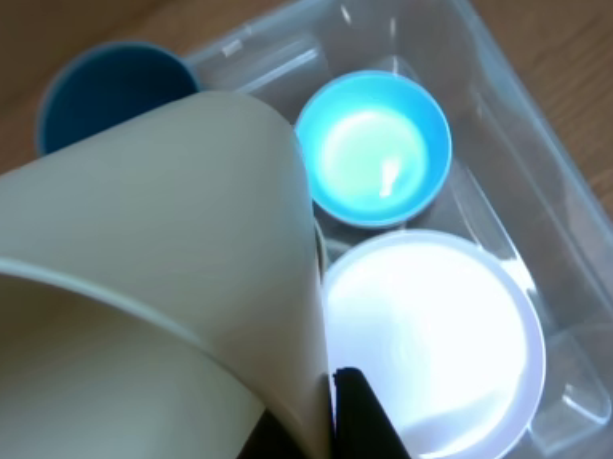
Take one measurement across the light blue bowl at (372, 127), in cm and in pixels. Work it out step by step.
Actual span: about 12.2 cm
Opposite edges: (357, 72), (396, 222)
Span in pixels = sqrt((396 - 357)^2 + (222 - 72)^2) = 155 px
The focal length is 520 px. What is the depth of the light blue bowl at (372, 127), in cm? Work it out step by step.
Distance from the camera = focal length * actual span / span in pixels = 520 * 12.2 / 155 = 40.9 cm
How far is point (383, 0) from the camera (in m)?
0.376
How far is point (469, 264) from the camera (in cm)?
40.8
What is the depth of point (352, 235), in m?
0.443
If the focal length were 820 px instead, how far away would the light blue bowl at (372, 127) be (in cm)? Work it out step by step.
Distance from the camera = focal length * actual span / span in pixels = 820 * 12.2 / 155 = 64.5 cm
